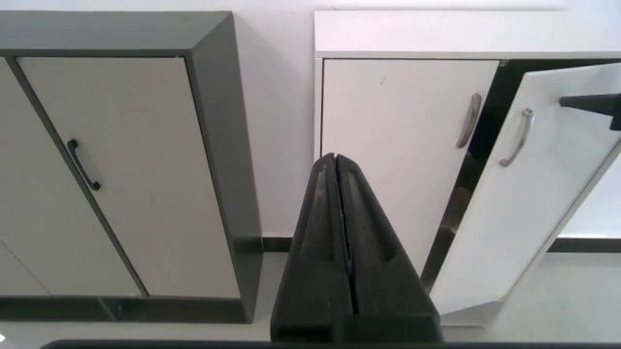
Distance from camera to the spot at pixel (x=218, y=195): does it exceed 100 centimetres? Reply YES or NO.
NO

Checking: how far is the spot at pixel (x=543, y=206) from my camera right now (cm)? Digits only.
67.3

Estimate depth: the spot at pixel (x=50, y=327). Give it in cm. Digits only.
93.0

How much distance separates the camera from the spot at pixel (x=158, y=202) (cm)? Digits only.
63.2

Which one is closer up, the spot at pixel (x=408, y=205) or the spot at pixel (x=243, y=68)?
spot at pixel (x=408, y=205)

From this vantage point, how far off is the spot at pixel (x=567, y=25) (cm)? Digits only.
55.3

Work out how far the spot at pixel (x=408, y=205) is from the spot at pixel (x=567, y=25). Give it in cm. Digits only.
41.7

